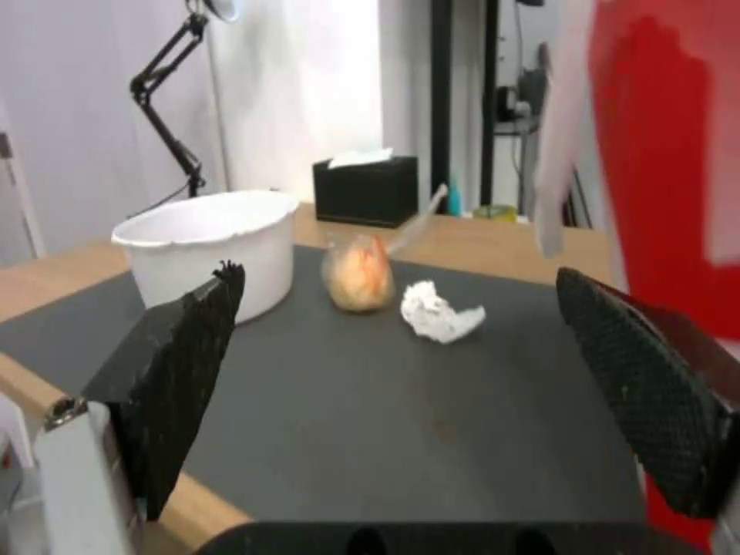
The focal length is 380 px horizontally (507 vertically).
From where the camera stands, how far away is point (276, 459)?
289 mm

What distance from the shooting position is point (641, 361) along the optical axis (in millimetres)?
89

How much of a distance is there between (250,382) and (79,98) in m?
1.075

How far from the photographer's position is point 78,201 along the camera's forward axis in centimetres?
105.6

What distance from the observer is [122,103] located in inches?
45.07

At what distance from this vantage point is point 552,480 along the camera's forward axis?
10.16 inches

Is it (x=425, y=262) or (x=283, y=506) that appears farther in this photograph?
(x=425, y=262)

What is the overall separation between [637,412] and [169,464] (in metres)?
0.111

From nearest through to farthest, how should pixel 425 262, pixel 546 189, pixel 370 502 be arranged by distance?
pixel 546 189
pixel 370 502
pixel 425 262

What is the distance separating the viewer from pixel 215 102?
1.099 meters

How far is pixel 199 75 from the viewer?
1088mm

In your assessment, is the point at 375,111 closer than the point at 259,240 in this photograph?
No

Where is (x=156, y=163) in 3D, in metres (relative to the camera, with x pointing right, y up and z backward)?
(-0.702, 0.277, -1.213)

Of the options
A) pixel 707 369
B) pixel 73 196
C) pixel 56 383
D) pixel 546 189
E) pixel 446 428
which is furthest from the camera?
pixel 73 196

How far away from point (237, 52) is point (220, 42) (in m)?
0.067

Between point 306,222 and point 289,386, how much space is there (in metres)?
0.517

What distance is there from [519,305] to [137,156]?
1230 millimetres

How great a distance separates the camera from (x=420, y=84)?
1.012 meters

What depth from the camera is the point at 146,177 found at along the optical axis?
4.058ft

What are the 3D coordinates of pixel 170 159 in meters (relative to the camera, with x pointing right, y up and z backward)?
(-0.636, 0.278, -1.179)

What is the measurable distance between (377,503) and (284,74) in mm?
910

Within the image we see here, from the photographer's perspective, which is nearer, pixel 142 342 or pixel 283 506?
pixel 142 342

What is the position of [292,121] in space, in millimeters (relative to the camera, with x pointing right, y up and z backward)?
(-211, 309, -994)
